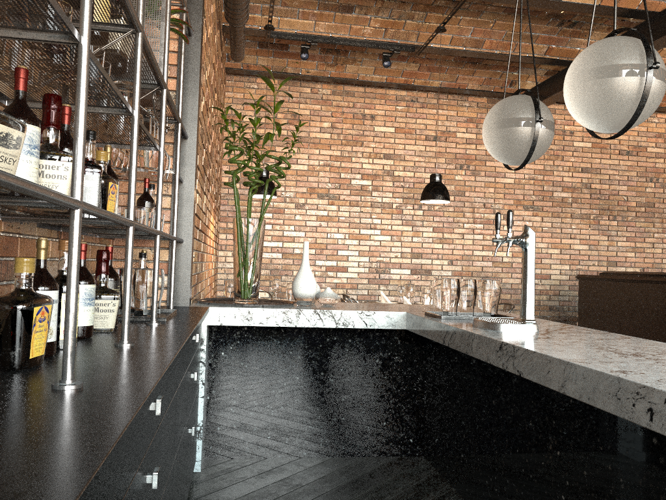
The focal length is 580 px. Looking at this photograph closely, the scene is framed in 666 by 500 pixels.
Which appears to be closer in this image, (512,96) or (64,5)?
(64,5)

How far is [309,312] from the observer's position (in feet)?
10.7

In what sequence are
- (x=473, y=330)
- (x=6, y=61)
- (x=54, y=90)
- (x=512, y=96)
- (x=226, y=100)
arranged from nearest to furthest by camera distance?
(x=6, y=61)
(x=54, y=90)
(x=473, y=330)
(x=512, y=96)
(x=226, y=100)

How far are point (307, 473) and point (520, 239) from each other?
5.67 ft

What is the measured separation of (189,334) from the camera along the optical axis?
1967mm

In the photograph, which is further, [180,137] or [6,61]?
[180,137]

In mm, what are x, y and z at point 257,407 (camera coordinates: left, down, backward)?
(443, 930, -3400)

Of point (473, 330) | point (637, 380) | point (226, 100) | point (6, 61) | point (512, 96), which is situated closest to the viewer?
point (6, 61)

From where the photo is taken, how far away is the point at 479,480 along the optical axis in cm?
274

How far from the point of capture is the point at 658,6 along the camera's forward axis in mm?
5046

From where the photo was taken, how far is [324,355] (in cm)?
347

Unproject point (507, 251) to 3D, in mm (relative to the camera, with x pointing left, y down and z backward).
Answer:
(-768, 7, -2538)

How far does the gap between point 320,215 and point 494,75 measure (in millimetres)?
2819

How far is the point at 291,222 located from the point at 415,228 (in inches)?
65.4

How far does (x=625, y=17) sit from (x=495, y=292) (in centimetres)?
414

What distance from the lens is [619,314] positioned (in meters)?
5.94

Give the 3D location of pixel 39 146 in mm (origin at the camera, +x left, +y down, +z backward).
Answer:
(643, -226, -1265)

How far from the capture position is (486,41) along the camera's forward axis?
6.06 m

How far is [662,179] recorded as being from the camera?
8297 mm

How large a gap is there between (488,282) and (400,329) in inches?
23.1

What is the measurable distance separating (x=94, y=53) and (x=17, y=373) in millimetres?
789

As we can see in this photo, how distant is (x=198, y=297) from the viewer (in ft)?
13.2

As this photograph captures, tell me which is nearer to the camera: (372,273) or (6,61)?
(6,61)
